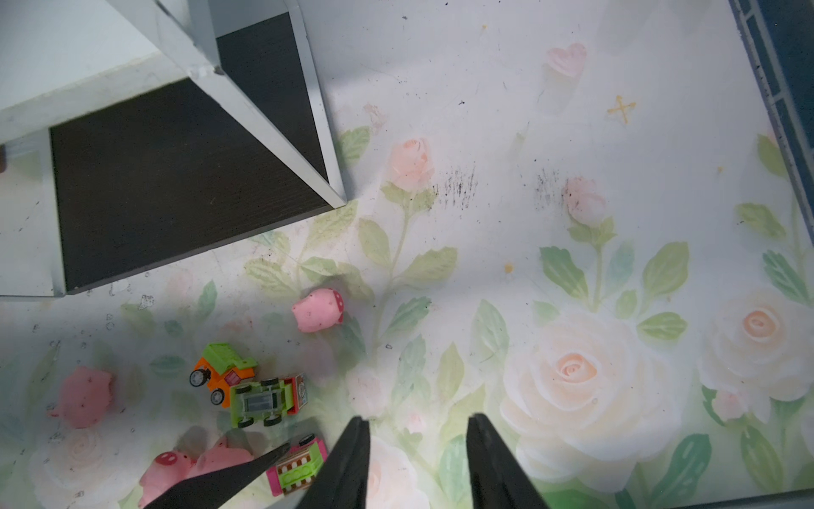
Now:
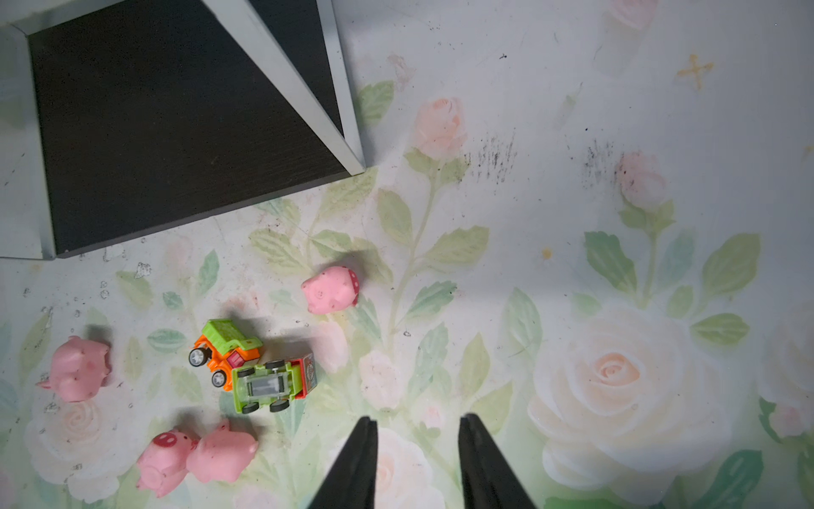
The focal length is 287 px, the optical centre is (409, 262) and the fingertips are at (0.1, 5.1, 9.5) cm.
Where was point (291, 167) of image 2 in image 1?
[281, 204]
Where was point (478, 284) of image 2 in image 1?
[450, 298]
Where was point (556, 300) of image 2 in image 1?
[519, 309]
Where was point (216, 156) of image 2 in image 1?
[214, 197]
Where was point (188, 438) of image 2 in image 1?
[187, 457]
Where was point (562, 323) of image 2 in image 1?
[525, 328]
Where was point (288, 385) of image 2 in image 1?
[281, 401]
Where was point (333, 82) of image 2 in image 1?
[316, 130]
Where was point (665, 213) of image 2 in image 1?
[607, 227]
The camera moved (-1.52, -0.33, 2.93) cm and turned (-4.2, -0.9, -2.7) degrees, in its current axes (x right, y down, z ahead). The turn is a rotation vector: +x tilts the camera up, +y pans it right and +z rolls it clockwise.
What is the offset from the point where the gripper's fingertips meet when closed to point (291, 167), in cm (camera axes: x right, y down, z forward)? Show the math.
Same point in image 1: (281, 204)
Lens distortion: small
Without the rotation = (281, 204) rotated by (4.2, 0.9, 2.7) degrees = (287, 176)
Disparity in y = 176 - 167 = 9 px, too small to triangulate
Estimated depth: about 23.8 cm
Right of the camera: about -9.8 cm
Down from the camera: about -7.4 cm
Offset = (right, down, depth) - fingertips = (-9.8, -7.4, 23.8) - (0.1, 5.1, 9.5) = (-9.9, -12.5, 14.3) cm
Would the fingertips close on that exact spot? no
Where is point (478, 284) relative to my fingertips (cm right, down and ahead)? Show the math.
Same point in image 1: (450, 298)
Lens distortion: small
Without the rotation = (450, 298) rotated by (4.2, 0.9, 2.7) degrees = (453, 279)
Disparity in x = 453 - 478 = -25 px
Pixels from centre = 453 - 409 = 44 px
Depth = (focal length * move right - pixels from centre * move ahead) / disparity = (287 * (-1.52) - 44 * 2.93) / (-25) = (-436.24 - 128.92) / (-25) = -565.16 / (-25) = 22.6 cm
Right of the camera = (x - centre x) * depth / focal length = (478 - 409) * 22.6 / 287 = 5.4 cm
Down from the camera = (y - centre y) * depth / focal length = (284 - 262) * 22.6 / 287 = 1.7 cm
Offset = (right, down, depth) - fingertips = (5.4, 1.7, 22.6) - (0.1, 5.1, 9.5) = (5.3, -3.4, 13.1) cm
Would the fingertips close on that exact spot? no
